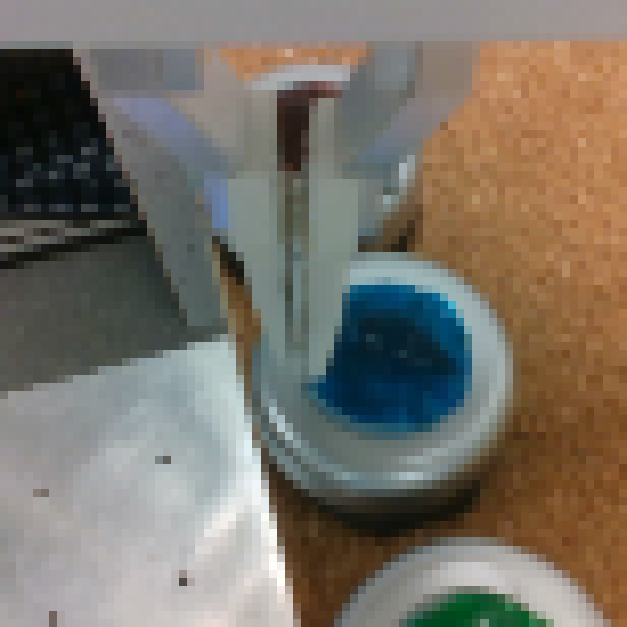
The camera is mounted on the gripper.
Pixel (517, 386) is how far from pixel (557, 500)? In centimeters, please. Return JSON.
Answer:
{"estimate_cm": 3.5}
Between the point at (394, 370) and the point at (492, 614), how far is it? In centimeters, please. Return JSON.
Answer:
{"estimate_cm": 5.8}
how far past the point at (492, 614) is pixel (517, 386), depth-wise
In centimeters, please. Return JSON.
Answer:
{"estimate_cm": 6.9}
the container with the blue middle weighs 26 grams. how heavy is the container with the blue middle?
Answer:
it weighs 26 grams.
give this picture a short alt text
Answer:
robot gripper over round containers on a cork-like surface
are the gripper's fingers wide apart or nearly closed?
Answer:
nearly closed
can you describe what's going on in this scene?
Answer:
a pale gripper reaches down over a round silvery container with a blue middle, sitting on a brown, cork-like surface. another round container with a green middle is partly visible at the bottom, and one more is behind the gripper. on the left there's a shiny metal plate with small holes, with something dark behind it.
